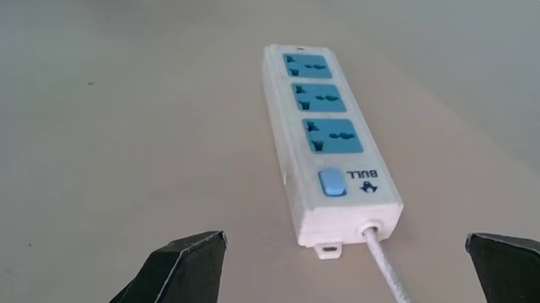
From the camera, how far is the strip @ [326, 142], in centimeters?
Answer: It's about 23.0 centimeters away.
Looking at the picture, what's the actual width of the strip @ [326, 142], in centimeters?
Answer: Close to 5.9 centimeters.
